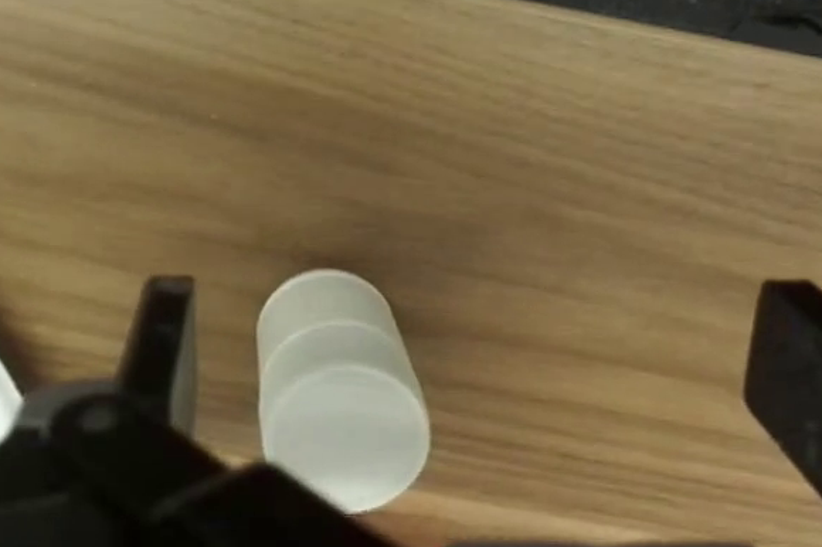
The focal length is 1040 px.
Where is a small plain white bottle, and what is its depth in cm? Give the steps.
Position in the image: (345, 405)
Edges: (257, 393), (422, 389)
Span in the image = √((422 − 257)² + (393 − 389)²) = 165 px
Physical span ≈ 3.1 cm
Depth = focal length × physical span / span in the image = 1040 × 3.1 / 165 = 19.5 cm
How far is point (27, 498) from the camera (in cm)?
11.0
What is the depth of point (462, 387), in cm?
25.6
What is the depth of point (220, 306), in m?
0.248
